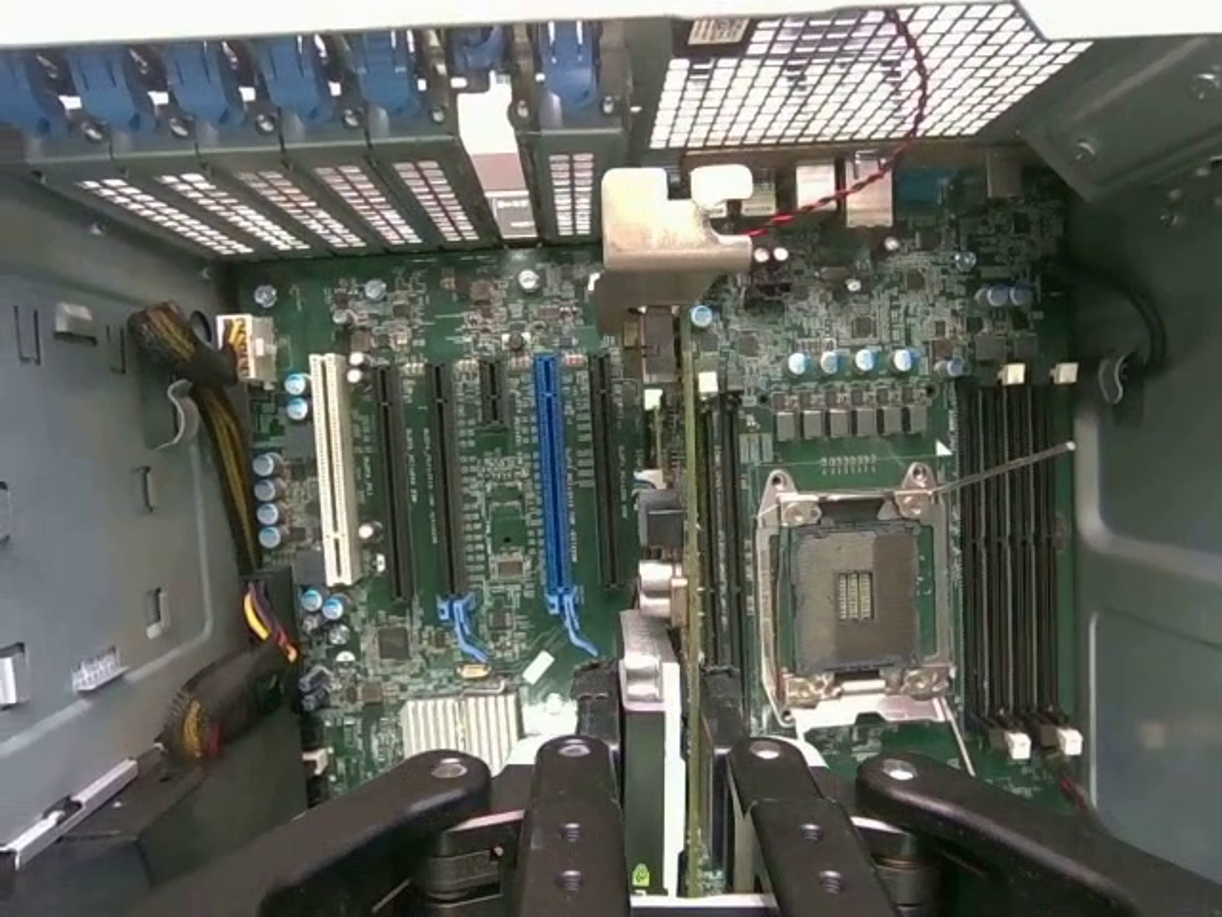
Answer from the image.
Which direction, right or left, would a robot push the empty CPU socket to get it to the gpu?
left

Based on the image, is the empty CPU socket more than 100 mm across? True or false?
false

Quick one: is the empty CPU socket closer to the lens than the gpu, or farther?
farther

